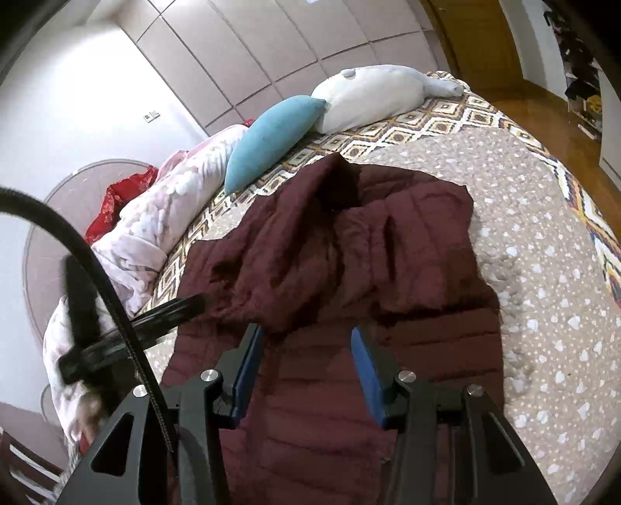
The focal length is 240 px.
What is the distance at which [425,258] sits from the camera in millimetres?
218

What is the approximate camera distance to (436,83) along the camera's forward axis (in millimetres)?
472

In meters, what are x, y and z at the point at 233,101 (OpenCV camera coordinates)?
(-0.644, -1.475, 1.661)

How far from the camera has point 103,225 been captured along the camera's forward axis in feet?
3.002

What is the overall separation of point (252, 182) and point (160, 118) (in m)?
1.644

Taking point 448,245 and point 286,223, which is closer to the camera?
point 448,245

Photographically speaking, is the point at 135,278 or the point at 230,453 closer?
the point at 230,453

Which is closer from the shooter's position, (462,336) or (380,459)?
(380,459)

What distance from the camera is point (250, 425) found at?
22.6cm

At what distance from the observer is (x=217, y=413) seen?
0.066 m

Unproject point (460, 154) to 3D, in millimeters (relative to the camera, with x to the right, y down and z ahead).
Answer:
(292, -214, 343)

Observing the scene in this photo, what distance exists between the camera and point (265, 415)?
22.7cm

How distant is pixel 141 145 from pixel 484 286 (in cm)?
208.3

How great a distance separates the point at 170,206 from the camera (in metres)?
0.738

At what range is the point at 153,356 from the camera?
44.0 centimetres

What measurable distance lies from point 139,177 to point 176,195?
642 millimetres

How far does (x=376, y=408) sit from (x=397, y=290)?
0.548 ft
